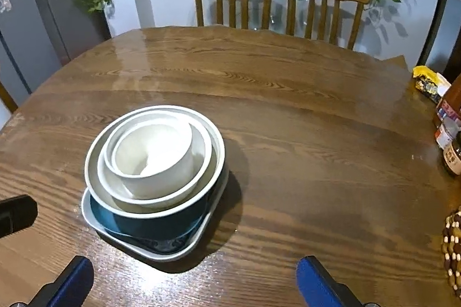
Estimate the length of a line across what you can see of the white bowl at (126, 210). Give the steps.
Physical span ≈ 13.7 cm
Opposite edges: (85, 177), (224, 147)
Span in the image = √((224 - 85)² + (177 - 147)²) = 142 px
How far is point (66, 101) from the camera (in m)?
0.418
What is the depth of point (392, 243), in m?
0.219
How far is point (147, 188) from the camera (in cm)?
19.8
